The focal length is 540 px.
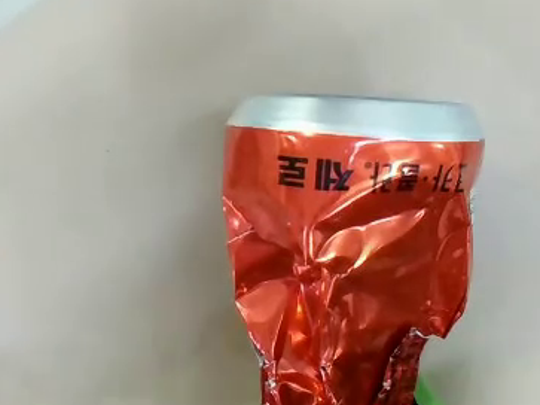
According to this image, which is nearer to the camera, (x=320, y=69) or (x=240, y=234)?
(x=240, y=234)

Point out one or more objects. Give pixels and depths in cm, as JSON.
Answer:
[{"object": "red can", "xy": [348, 328], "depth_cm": 9.2}]

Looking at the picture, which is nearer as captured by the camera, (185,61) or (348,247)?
(348,247)

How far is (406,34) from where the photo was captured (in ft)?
0.45

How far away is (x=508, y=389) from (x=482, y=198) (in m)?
0.06

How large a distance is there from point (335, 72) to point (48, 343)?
11.1cm

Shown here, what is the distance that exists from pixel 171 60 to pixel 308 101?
6.2 cm

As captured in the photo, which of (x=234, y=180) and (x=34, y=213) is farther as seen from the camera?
(x=34, y=213)

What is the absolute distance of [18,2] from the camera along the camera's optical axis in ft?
0.45

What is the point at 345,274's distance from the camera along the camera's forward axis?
0.09 metres

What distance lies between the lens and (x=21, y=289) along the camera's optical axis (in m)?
0.14

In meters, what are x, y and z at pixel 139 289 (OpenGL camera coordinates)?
(-0.036, -0.023, -0.143)

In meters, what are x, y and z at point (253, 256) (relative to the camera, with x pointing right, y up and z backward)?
(-0.003, -0.010, -0.097)

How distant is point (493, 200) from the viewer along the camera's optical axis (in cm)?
14.0

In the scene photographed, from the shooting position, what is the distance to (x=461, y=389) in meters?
0.15

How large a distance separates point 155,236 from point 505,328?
10.3cm

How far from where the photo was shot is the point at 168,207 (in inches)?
5.55

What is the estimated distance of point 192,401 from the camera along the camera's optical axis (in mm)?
147
